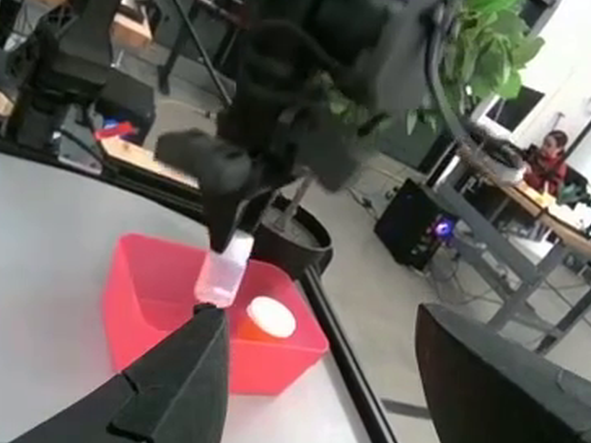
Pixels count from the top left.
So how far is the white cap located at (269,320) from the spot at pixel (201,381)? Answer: 15.1 inches
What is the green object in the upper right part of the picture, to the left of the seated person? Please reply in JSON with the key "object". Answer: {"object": "leafy plant"}
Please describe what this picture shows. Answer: The picture shows a workspace viewed from a gripper-mounted camera, with a blurred black robotic arm in the foreground and various equipment, greenery and a seated person in the background.
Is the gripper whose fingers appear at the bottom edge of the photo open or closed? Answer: It is open.
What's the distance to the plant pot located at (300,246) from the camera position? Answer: 21.5 inches
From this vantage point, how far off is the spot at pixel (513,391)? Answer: 2.7 inches
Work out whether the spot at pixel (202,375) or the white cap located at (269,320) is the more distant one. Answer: the white cap located at (269,320)
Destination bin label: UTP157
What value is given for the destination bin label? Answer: The destination bin label is UTP157.
